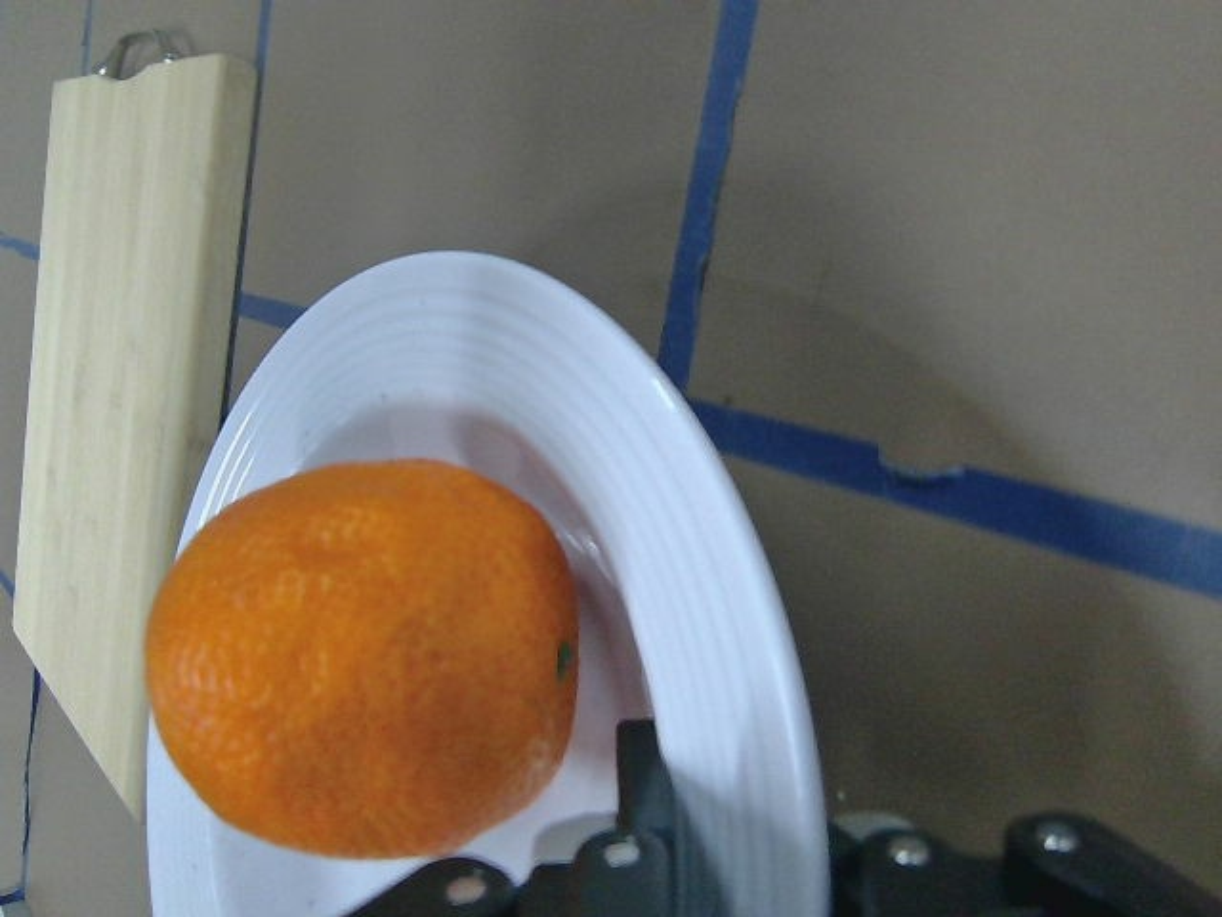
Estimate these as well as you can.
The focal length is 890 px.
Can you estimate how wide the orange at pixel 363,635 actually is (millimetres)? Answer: 79 mm.
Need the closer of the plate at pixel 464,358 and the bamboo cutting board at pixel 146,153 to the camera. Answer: The plate.
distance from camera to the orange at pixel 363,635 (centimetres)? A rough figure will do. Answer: 15 cm.
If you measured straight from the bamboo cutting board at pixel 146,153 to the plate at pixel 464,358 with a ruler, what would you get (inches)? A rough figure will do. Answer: 12 in.
